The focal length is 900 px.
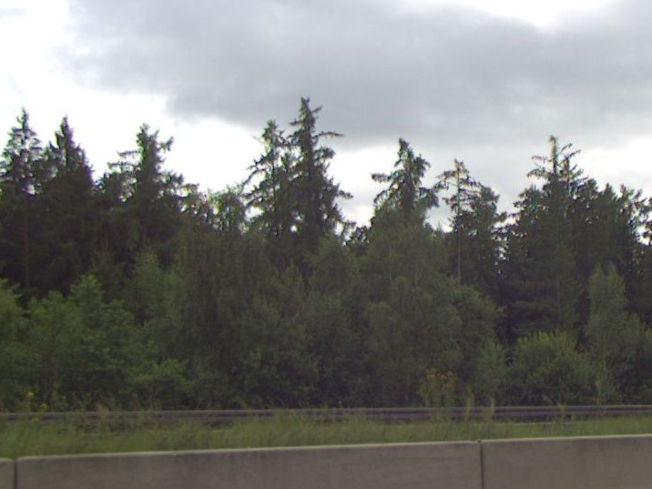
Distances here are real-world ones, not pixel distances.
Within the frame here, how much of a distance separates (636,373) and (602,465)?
161ft

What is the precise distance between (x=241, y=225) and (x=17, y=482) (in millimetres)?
38445

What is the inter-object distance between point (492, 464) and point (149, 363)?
112ft

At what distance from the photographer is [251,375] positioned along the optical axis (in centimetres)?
4058

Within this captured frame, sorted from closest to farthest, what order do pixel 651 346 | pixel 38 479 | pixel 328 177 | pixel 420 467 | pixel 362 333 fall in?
pixel 38 479
pixel 420 467
pixel 362 333
pixel 651 346
pixel 328 177

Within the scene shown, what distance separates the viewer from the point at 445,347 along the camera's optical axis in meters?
44.5

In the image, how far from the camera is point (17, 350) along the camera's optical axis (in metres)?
36.9

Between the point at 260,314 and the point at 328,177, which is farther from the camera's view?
the point at 328,177

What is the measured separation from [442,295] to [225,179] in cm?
1231

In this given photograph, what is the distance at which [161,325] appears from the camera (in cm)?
4442

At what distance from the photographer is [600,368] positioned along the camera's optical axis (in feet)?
162

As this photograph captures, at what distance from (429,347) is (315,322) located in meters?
5.90

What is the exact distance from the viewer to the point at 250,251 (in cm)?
4346

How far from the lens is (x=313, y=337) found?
44.4 metres

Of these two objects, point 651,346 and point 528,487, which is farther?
point 651,346

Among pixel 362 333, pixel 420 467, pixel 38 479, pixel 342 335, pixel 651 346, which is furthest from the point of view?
pixel 651 346

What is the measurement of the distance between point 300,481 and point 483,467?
5.35ft

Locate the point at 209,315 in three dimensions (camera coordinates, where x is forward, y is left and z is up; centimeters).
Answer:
(4419, 558, -335)

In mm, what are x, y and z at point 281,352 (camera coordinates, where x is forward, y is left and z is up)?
(40678, 1973, -4737)

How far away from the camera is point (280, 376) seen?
133 feet

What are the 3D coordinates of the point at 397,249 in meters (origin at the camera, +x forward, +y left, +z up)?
(45.54, -3.67, -0.26)

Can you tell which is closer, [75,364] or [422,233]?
[75,364]

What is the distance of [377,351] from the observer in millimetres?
45694
